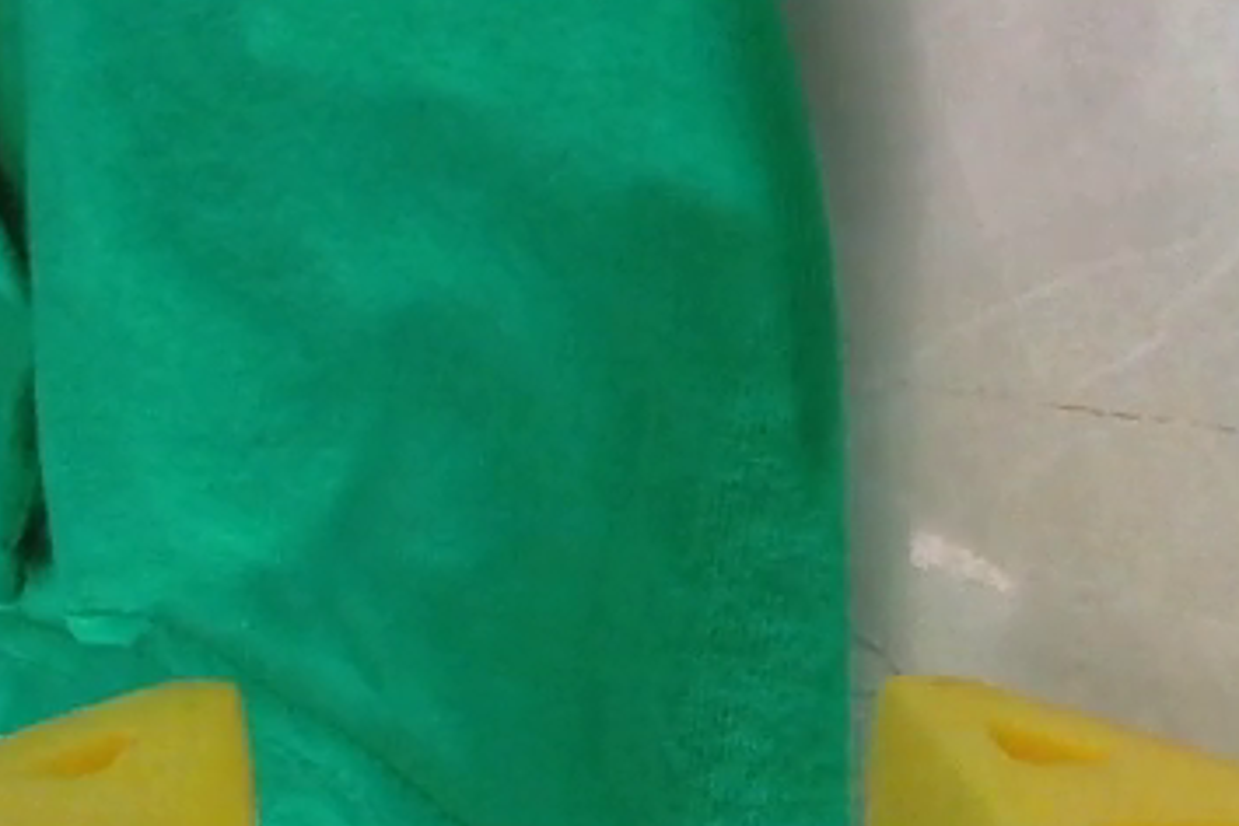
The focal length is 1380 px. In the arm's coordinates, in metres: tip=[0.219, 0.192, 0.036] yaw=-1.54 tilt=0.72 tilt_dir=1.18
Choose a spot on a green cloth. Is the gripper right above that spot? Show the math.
Green cloth: at (218, 211)
Where the gripper would land: (691, 655)
Gap right in the picture ≈ -0.056 m
Gap up in the picture ≈ 0.029 m
Picture right, in the arm's axes = (cos(yaw), sin(yaw)) = (cos(-1.54), sin(-1.54)) = (0.031, -1.000)
Picture up, in the arm's axes = (-sin(yaw), cos(yaw)) = (1.000, 0.031)
Move = gap right × picture right + gap up × picture up = -0.056 × (0.031, -1.000) + 0.029 × (1.000, 0.031) = (0.027, 0.057) m
New position = tip + move = (0.219, 0.192) + (0.027, 0.057) = (0.246, 0.249) m
Length of the move = √(0.027² + 0.057²) = 0.063 m
Lined up (within 0.02 m)? 0.063 ≥ 0.02, so no
